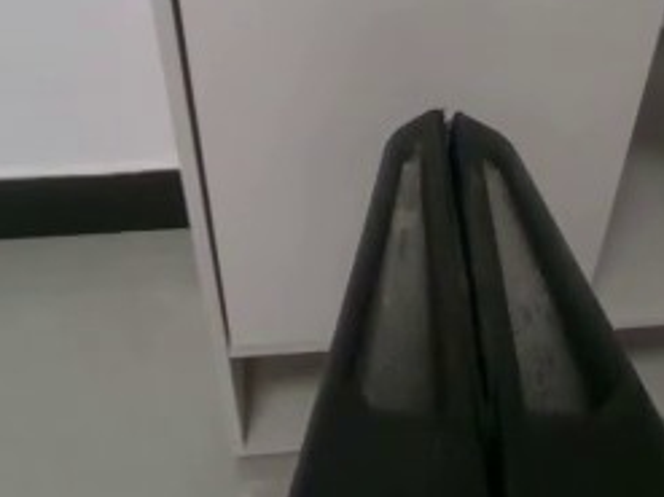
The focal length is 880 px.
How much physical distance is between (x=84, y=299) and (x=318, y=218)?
373 millimetres

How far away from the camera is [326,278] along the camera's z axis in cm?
52.3

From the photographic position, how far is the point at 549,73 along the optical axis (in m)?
0.430

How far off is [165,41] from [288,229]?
139mm

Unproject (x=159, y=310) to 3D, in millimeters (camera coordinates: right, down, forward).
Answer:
(-149, 52, 783)

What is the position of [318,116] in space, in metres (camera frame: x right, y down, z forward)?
(-0.006, -0.066, 0.434)

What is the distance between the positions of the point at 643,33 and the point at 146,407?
48.5 cm

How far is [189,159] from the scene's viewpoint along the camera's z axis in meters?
0.441

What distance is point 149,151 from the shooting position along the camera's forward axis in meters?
0.786

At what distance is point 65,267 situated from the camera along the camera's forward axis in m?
0.815

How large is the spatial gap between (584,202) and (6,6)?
18.06 inches

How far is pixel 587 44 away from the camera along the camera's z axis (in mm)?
420

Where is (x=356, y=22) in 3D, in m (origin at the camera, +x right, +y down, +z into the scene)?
(0.011, -0.103, 0.397)

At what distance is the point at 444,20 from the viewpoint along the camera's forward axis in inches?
15.79

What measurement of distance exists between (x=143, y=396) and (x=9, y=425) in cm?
10.4

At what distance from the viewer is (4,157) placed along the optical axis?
0.778m

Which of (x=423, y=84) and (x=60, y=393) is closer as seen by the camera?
(x=423, y=84)

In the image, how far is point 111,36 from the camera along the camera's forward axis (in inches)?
27.55

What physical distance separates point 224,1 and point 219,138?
0.078 meters
